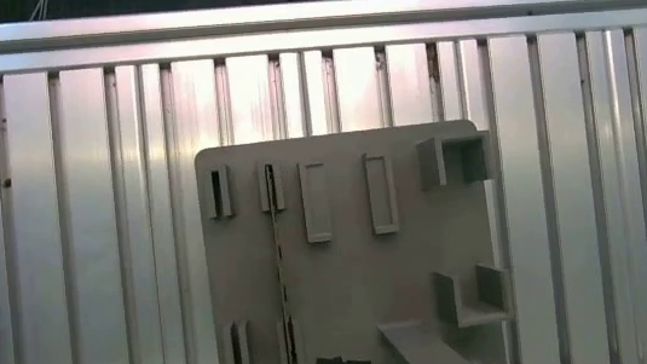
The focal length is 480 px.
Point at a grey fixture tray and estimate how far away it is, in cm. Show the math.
Location: (394, 284)
Edges: (213, 301), (497, 269)
Span in the image = sqrt((497 - 213)**2 + (301 - 269)**2) = 286 px
Real span ~ 19.7 cm
Depth = focal length * real span / span in the image = 480 * 19.7 / 286 = 33.1 cm
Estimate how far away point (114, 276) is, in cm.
34.1
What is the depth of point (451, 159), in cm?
35.2
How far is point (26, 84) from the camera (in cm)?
34.2
